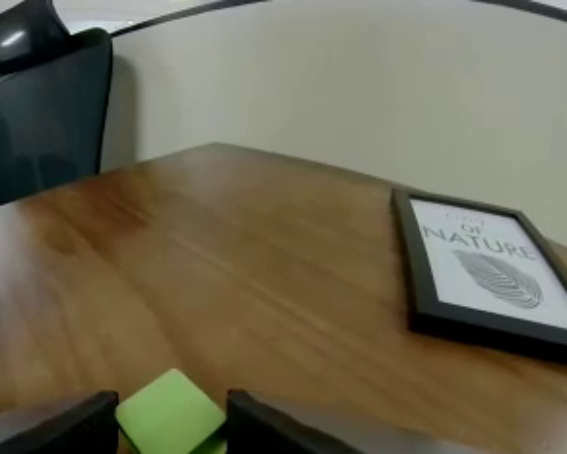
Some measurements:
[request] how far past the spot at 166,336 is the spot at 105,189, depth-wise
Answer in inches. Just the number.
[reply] 8.0
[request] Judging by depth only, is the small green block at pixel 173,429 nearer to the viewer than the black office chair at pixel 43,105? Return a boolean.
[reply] true
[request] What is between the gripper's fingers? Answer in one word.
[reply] Block
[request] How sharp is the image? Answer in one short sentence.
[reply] The image is somewhat soft and blurry.
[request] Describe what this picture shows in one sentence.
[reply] A gripper with a green block between its black fingers is at a wooden table with a black-framed nature print lying on it, and a dark chair stands near a pale wall.
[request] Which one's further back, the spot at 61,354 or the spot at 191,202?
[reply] spot at 191,202
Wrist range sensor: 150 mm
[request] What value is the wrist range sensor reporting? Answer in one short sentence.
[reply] The wrist range sensor reads 150 mm.
